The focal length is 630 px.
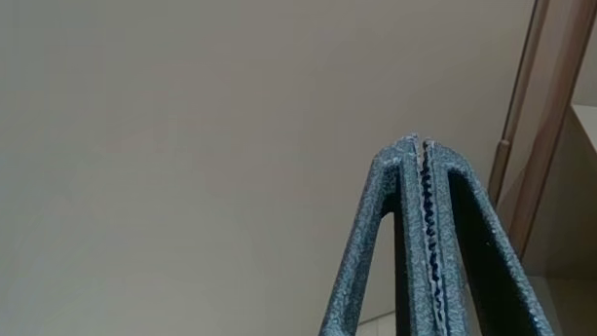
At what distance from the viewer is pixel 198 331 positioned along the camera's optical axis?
3.014ft

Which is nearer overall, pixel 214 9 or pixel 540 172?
pixel 214 9

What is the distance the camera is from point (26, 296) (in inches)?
30.20

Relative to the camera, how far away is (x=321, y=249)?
938mm

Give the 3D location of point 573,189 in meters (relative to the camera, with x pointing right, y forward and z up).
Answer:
(0.433, 0.966, -0.032)

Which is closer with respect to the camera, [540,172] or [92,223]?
[92,223]

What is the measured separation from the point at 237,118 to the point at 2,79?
0.799ft

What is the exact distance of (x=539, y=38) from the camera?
0.85 metres

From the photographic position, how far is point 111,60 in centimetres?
65.8

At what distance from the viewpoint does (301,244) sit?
914 mm

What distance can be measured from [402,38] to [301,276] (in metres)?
0.38

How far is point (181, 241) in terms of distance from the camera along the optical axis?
81.7 centimetres

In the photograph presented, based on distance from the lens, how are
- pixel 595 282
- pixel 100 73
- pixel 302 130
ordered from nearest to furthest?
pixel 100 73, pixel 302 130, pixel 595 282

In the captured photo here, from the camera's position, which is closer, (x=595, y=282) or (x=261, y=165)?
(x=261, y=165)

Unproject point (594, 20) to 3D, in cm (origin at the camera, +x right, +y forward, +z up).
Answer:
(39.2, 81.6, 19.7)

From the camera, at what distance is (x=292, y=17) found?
2.327ft

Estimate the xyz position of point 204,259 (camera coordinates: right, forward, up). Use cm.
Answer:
(-12.5, 85.0, -12.0)

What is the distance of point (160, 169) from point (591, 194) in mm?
660

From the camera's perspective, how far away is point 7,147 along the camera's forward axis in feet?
2.17

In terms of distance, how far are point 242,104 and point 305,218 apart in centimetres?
21.4

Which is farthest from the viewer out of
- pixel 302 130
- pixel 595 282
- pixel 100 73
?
pixel 595 282

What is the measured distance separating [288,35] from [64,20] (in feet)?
0.76

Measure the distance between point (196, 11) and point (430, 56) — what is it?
1.035 feet
